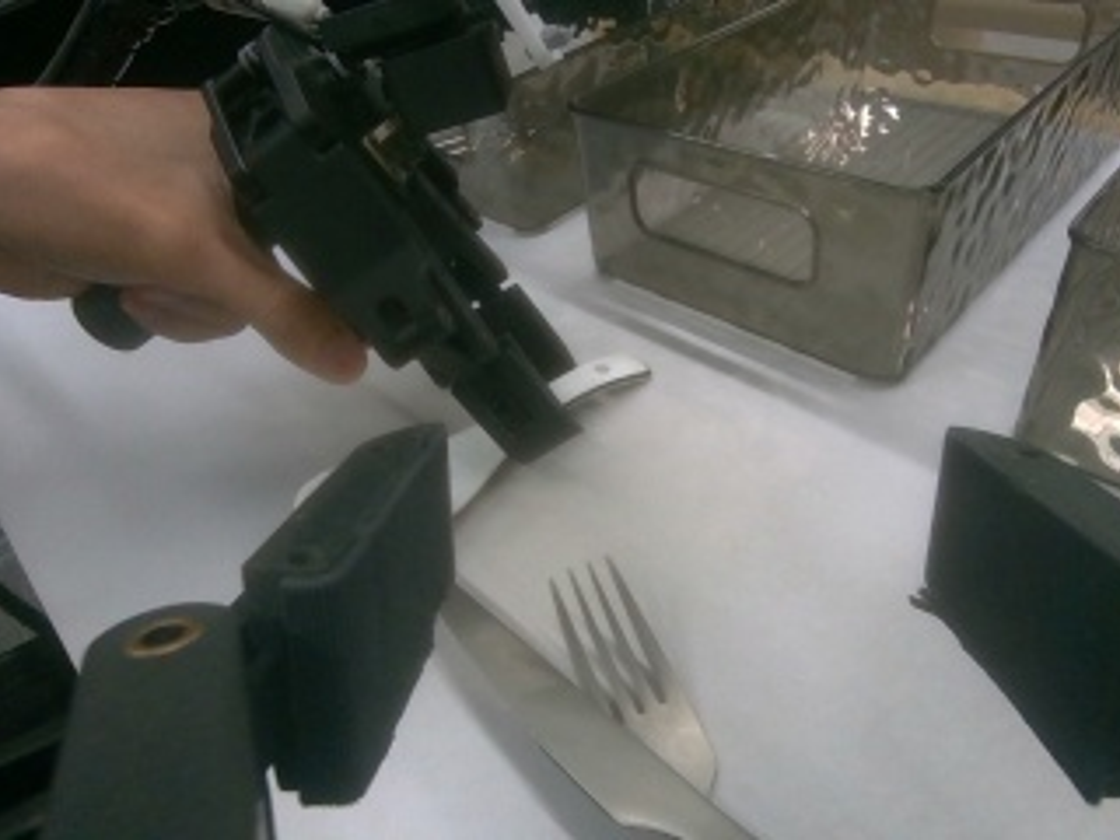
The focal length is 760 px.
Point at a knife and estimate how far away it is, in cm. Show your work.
Pixel: (624, 778)
Edge pixels: (557, 765), (601, 714)
Size in the image = √((601 − 557)² + (765 − 714)²) = 67 px
Physical size ≈ 1.6 cm
Depth = focal length × physical size ÷ size in the image = 760 × 1.6 ÷ 67 = 18.1 cm
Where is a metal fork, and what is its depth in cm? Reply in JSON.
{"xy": [635, 691], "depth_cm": 19.7}
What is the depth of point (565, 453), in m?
0.265
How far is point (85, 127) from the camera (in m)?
0.200
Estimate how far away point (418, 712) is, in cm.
19.9
